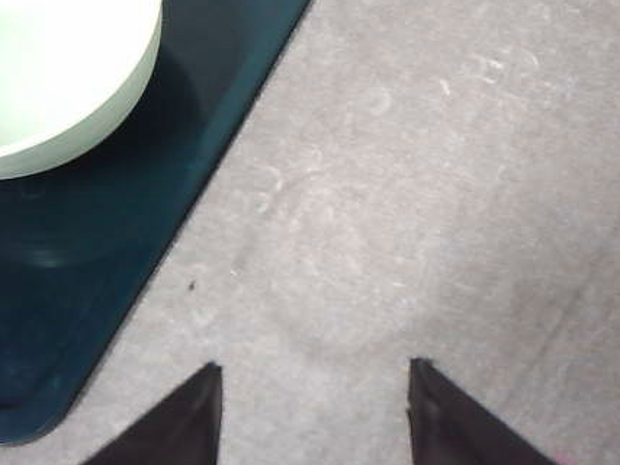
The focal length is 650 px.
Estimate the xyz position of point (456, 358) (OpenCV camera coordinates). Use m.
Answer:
(0.058, 0.050, 0.259)

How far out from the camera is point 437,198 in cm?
28.1

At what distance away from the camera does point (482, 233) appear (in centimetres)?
27.7

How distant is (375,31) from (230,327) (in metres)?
0.154

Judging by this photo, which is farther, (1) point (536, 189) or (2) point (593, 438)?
(1) point (536, 189)

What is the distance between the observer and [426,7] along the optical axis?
12.33 inches

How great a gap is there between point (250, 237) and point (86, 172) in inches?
2.97

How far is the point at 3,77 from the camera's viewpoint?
0.943 feet

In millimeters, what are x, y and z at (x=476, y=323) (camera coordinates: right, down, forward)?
(67, 36, 264)

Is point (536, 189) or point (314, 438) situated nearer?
point (314, 438)

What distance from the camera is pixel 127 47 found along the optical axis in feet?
0.924

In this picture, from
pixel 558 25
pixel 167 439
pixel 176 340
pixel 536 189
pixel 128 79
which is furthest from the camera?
pixel 558 25

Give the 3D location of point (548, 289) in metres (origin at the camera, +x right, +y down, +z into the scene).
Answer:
(0.097, 0.023, 0.269)

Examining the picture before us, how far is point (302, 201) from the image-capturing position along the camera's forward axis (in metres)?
0.280

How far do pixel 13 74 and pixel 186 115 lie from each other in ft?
0.252

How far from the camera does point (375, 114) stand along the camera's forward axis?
0.294 meters

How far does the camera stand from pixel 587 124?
29.4 cm

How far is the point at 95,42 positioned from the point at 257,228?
111 millimetres

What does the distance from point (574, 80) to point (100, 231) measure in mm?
220

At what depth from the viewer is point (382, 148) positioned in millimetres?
288

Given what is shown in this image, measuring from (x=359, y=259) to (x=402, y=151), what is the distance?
5.4cm

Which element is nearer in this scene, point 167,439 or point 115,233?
point 167,439

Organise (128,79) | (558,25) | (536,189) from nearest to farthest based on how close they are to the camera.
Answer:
(128,79) < (536,189) < (558,25)
